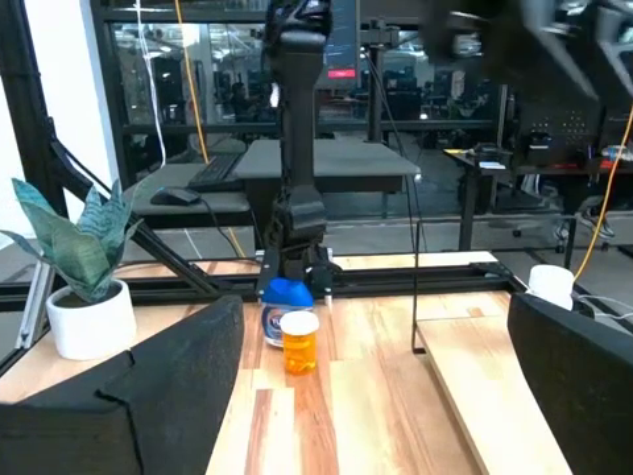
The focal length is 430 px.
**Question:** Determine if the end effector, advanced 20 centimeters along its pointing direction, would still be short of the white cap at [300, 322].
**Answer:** Yes

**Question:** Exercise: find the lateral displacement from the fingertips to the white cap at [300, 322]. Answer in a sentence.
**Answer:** For the fingers to line up with the white cap at [300, 322], the hand should shift 6.2 centimeters left.

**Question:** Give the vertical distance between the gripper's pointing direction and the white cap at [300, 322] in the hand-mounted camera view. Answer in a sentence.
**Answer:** The up/down offset of the white cap at [300, 322] from the tool axis, in the end effector's frame, is 22.0 centimeters down.

